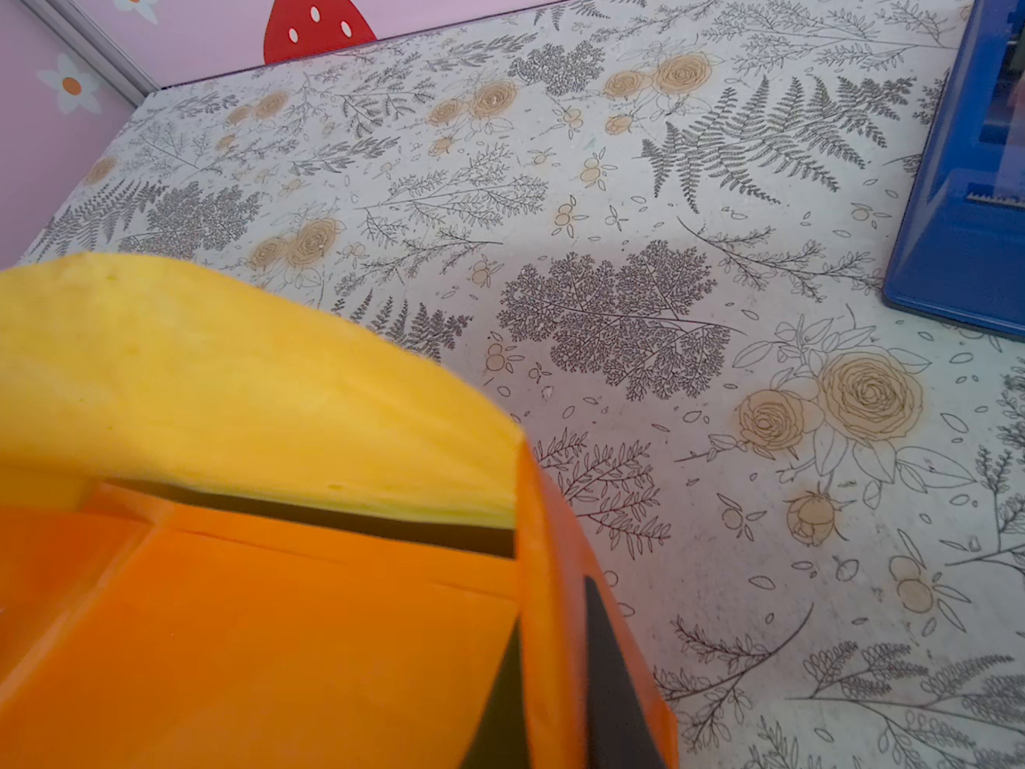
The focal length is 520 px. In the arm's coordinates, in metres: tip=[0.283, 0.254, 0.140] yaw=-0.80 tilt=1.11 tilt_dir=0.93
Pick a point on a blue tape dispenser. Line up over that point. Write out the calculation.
Blue tape dispenser: at (1012, 166)
Where the gripper would land: (664, 658)
Error right in the image ≈ 0.147 m
Error up in the image ≈ 0.130 m
Image right, in the arm's axes = (cos(yaw), sin(yaw)) = (cos(-0.80), sin(-0.80)) = (0.697, -0.717)
Image up, in the arm's axes = (-sin(yaw), cos(yaw)) = (0.717, 0.697)
Move = error right × image right + error up × image up = 0.147 × (0.697, -0.717) + 0.130 × (0.717, 0.697) = (0.196, -0.015) m
Target = tip + move = (0.283, 0.254) + (0.196, -0.015) = (0.479, 0.239) m
Length of the move = √(0.196² + (-0.015)²) = 0.197 m
Lined up before the move (within 0.02 m)? 0.197 ≥ 0.02, so no
